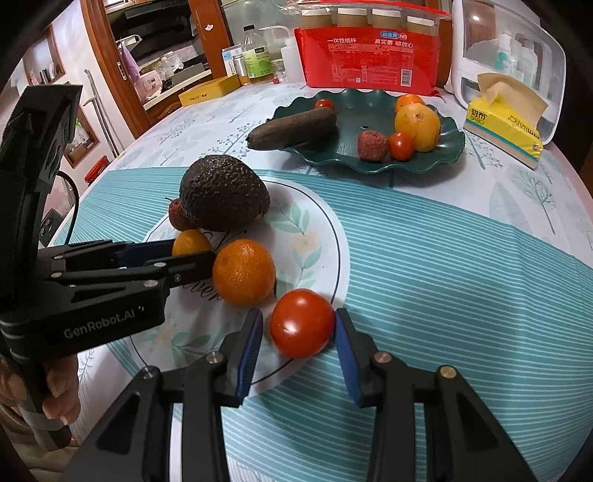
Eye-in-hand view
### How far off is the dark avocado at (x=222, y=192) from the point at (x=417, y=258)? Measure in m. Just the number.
0.142

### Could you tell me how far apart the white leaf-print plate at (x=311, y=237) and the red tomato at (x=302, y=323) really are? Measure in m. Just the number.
0.075

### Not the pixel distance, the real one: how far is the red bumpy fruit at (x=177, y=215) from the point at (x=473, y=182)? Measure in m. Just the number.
0.289

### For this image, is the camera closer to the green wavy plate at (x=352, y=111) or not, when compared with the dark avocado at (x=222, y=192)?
no

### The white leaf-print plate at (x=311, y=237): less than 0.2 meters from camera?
yes

